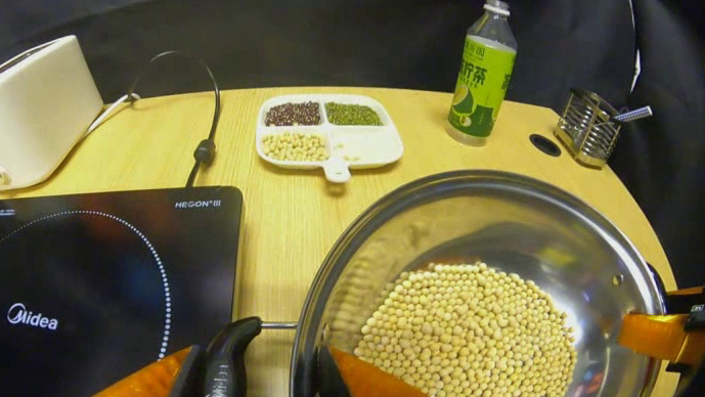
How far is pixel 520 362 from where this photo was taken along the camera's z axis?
17.5 centimetres

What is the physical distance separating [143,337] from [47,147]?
301mm

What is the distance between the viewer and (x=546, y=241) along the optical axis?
0.220 m

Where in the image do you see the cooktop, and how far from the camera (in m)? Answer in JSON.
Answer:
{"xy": [78, 305], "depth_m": 0.131}

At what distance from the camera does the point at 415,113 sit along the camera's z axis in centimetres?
42.2

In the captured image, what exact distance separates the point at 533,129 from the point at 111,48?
70.3 cm

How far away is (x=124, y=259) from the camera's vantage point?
16.4cm

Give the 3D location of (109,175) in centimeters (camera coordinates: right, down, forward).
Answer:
(-25.7, -3.3, 28.1)

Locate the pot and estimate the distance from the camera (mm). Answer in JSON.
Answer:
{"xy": [487, 325], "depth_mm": 195}

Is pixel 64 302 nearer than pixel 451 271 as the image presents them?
Yes

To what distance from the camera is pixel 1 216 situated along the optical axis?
15.8 centimetres

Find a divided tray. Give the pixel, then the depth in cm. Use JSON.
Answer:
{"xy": [328, 131], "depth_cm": 34.9}

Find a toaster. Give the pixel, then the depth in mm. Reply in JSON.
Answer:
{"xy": [27, 111], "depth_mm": 204}

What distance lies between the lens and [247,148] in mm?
336

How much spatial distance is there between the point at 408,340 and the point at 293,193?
0.173 m

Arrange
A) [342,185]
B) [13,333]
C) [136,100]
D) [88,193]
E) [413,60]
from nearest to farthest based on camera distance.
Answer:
[13,333]
[88,193]
[342,185]
[136,100]
[413,60]

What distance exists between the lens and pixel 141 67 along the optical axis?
437 mm

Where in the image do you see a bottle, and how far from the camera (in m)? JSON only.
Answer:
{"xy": [482, 85], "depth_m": 0.325}

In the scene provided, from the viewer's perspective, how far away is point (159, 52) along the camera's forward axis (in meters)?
0.431

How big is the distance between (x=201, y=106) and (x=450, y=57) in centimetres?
46.7

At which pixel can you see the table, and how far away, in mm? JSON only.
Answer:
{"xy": [282, 223], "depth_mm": 262}

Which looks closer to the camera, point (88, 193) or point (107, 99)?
point (88, 193)

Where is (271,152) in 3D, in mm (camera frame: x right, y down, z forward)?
(-78, -52, 312)
